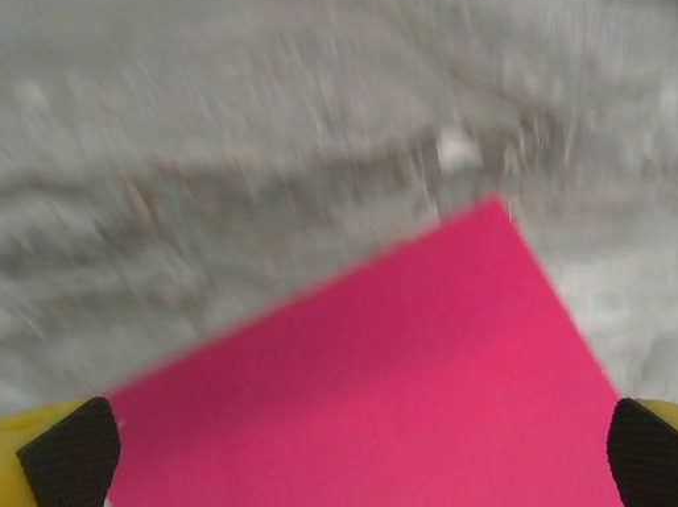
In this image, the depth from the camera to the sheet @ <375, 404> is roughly 7.9 inches.
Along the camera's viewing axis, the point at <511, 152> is 9.4 inches out.
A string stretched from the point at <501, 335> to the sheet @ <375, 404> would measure 2.4 inches.
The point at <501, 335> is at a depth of 8.5 inches.
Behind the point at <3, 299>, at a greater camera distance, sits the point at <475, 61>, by 2.4 inches.
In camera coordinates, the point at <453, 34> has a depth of 9.9 inches.
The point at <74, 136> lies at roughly 8.2 inches from the camera.
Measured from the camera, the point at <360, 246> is 8.5 inches away.
